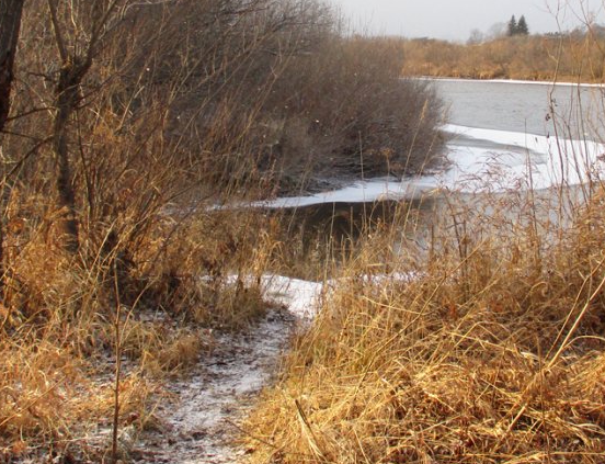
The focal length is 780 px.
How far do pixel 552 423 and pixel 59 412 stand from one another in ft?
6.58

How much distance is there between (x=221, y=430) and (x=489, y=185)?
10.0 feet

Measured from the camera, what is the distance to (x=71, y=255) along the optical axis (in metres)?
5.27

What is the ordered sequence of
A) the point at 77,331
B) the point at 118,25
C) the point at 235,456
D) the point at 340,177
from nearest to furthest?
the point at 235,456 < the point at 77,331 < the point at 118,25 < the point at 340,177

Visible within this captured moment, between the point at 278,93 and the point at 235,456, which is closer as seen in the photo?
the point at 235,456

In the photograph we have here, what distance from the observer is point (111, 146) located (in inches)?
221

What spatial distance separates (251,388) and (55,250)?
179 cm

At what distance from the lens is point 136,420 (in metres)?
3.68

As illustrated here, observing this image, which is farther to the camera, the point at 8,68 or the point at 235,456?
the point at 8,68

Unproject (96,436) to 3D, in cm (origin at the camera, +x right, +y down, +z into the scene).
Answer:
(-84, 84, 344)

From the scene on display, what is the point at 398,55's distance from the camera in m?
24.6

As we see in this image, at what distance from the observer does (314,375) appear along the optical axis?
3854 mm

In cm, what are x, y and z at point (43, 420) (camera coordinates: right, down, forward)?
(-104, 76, 338)

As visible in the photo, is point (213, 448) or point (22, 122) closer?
point (213, 448)

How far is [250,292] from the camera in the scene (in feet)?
19.0

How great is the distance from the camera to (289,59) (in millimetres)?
19333

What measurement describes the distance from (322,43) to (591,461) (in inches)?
825

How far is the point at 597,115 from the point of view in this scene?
4.87 metres

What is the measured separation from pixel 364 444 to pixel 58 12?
194 inches

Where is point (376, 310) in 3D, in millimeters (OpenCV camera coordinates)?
(409, 429, 4312)

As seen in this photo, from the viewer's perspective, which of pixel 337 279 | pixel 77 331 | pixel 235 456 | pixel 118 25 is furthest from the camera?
pixel 118 25

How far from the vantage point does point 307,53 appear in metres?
20.8

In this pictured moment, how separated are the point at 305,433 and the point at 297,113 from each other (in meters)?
17.4
